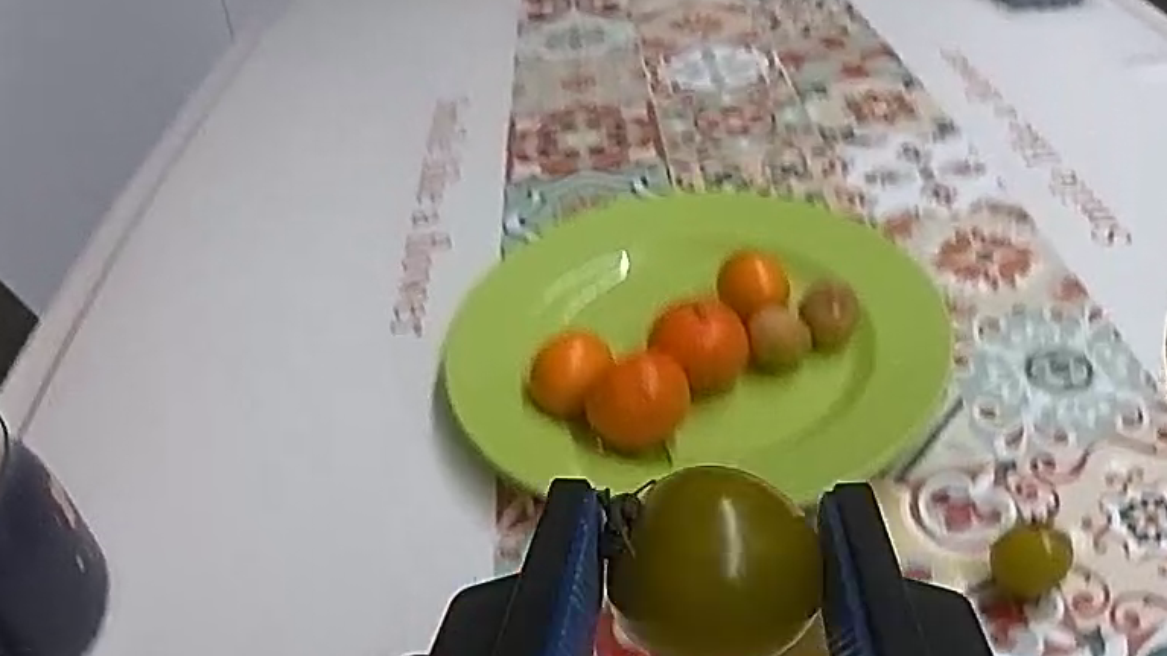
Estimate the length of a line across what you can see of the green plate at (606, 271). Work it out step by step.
True span ≈ 22.1 cm
Opposite edges: (445, 336), (952, 354)
Span in pixels = √((952 − 445)² + (354 − 336)²) = 507 px
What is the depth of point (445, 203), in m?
0.542
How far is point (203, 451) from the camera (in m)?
0.378
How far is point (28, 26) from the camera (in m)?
1.074
